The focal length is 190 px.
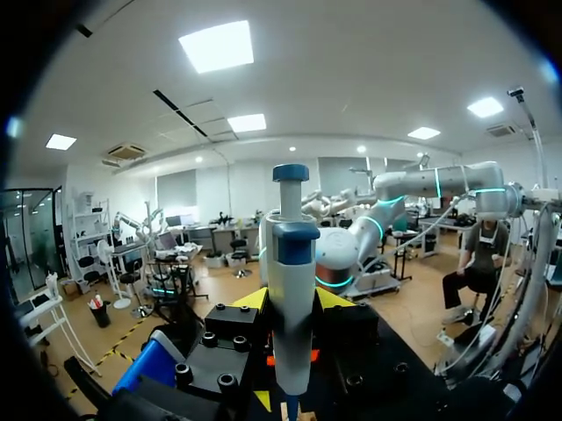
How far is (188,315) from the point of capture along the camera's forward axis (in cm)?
105.2

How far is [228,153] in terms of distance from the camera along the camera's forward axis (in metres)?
4.035

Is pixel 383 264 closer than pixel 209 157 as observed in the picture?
Yes

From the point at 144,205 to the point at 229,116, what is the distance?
170.43 inches

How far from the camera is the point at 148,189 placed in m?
4.791

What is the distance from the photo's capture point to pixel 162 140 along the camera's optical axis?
2683 mm

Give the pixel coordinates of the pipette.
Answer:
[290, 254]

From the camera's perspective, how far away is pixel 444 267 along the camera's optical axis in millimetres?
2316

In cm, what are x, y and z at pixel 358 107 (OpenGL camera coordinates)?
(106.0, 173.5, -236.5)

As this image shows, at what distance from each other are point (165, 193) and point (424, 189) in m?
6.407

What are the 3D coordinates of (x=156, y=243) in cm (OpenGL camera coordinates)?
(-202.5, -36.3, -229.6)

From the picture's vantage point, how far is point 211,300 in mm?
2184

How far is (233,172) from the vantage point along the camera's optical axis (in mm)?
5095

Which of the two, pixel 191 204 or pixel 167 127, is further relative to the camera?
pixel 191 204

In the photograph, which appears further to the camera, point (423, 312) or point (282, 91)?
point (282, 91)

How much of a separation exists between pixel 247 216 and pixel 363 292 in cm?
391.9

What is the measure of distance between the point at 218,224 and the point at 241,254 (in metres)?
1.483

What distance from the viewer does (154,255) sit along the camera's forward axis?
5.090 feet
